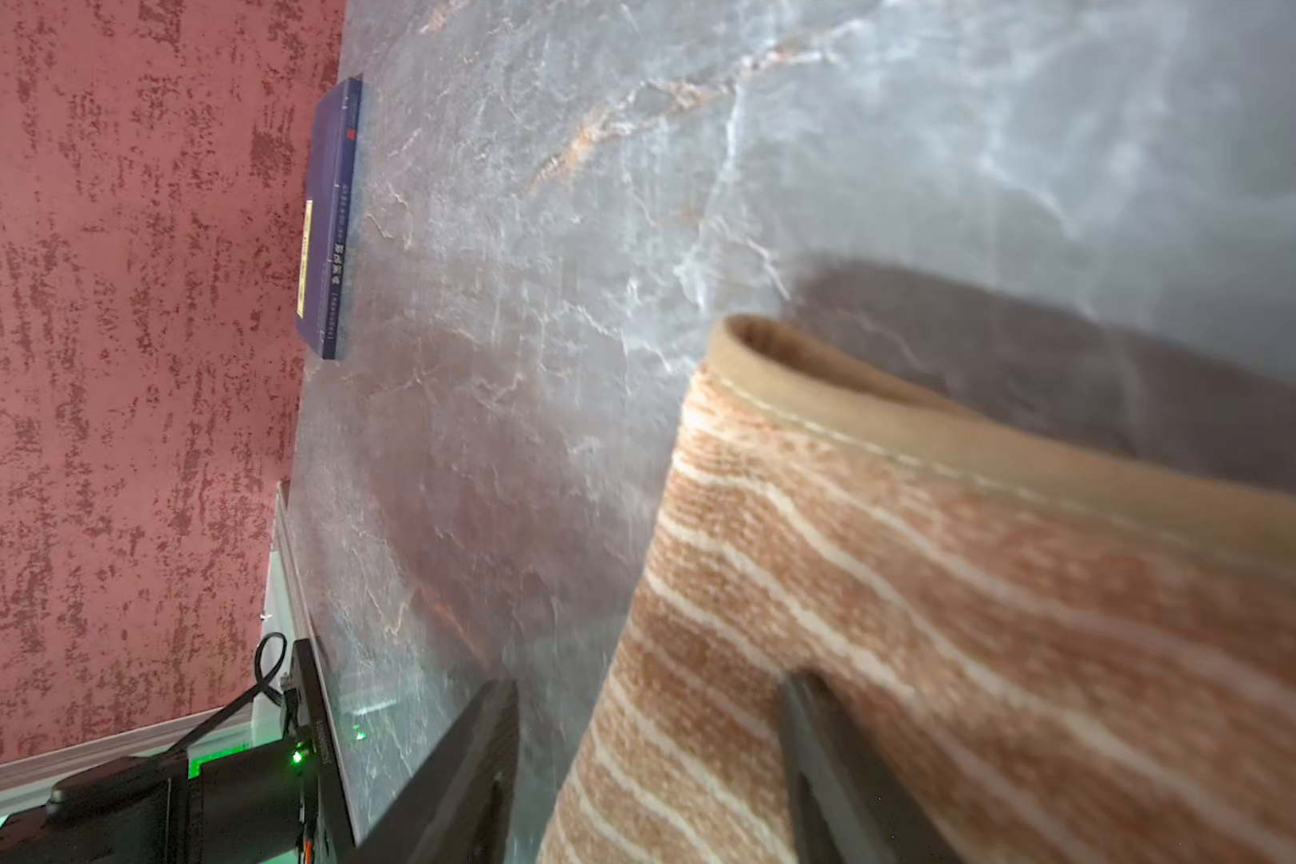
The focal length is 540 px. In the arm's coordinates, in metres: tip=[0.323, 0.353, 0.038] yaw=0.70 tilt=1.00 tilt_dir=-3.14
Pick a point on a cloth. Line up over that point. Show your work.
Cloth: at (1111, 646)
Where the gripper would land: (705, 692)
Gap right in the image ≈ 0.061 m
Gap up in the image ≈ 0.021 m
Image right, in the arm's axes = (cos(yaw), sin(yaw)) = (cos(0.70), sin(0.70)) = (0.765, 0.644)
Image up, in the arm's axes = (-sin(yaw), cos(yaw)) = (-0.644, 0.765)
Move = gap right × image right + gap up × image up = 0.061 × (0.765, 0.644) + 0.021 × (-0.644, 0.765) = (0.033, 0.055) m
New position = tip + move = (0.323, 0.353) + (0.033, 0.055) = (0.356, 0.408) m
Length of the move = √(0.033² + 0.055²) = 0.064 m
Already lined up (within 0.02 m)? 0.064 ≥ 0.02, so no
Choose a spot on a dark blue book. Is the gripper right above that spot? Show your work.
Dark blue book: at (335, 124)
Where the gripper would land: (705, 692)
Gap right in the image ≈ -0.356 m
Gap up in the image ≈ 0.273 m
Image right, in the arm's axes = (cos(yaw), sin(yaw)) = (cos(0.70), sin(0.70)) = (0.765, 0.644)
Image up, in the arm's axes = (-sin(yaw), cos(yaw)) = (-0.644, 0.765)
Move = gap right × image right + gap up × image up = -0.356 × (0.765, 0.644) + 0.273 × (-0.644, 0.765) = (-0.448, -0.020) m
New position = tip + move = (0.323, 0.353) + (-0.448, -0.020) = (-0.125, 0.333) m
Length of the move = √((-0.448)² + (-0.020)²) = 0.448 m
Lined up (within 0.02 m)? 0.448 ≥ 0.02, so no
